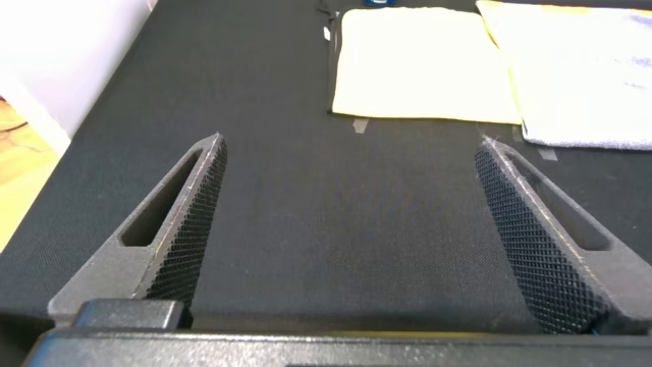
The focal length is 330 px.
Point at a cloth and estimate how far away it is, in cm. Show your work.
Location: (422, 69)
Endpoints: (338, 59), (505, 67)
Size in the image = √((505 - 338)² + (67 - 59)²) = 167 px
Actual size ≈ 25.8 cm
Distance from the camera = focal length · actual size / size in the image = 330 · 25.8 / 167 = 51.0 cm
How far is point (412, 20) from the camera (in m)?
0.573
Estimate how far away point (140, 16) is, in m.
0.565
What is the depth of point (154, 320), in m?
0.060
